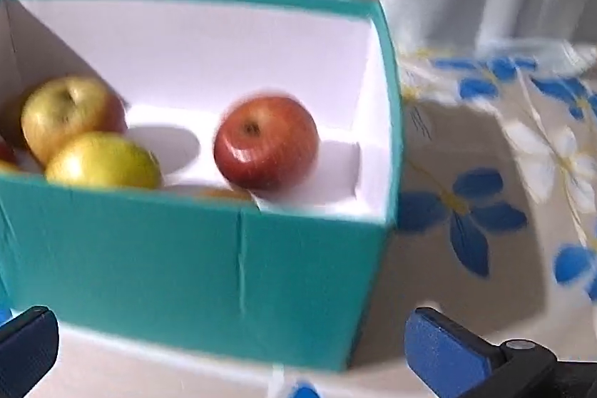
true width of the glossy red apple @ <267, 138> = 6.3 cm
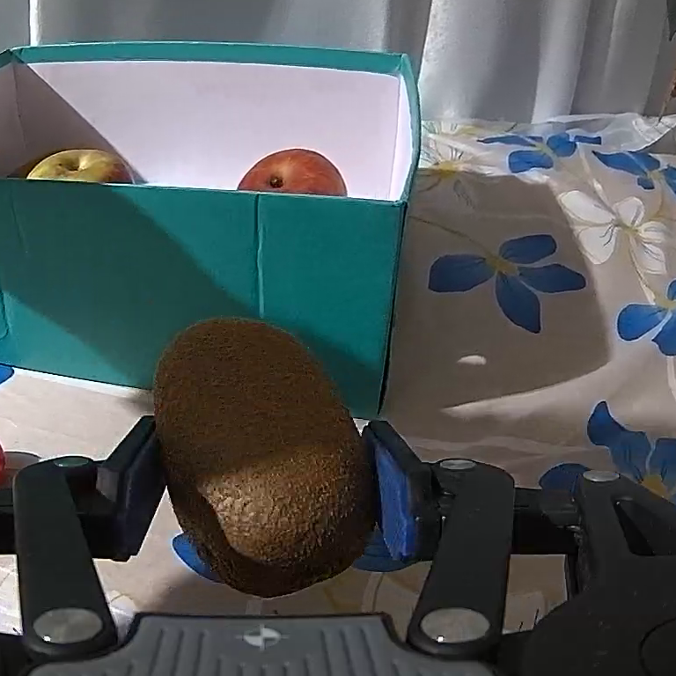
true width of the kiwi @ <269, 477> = 3.7 cm
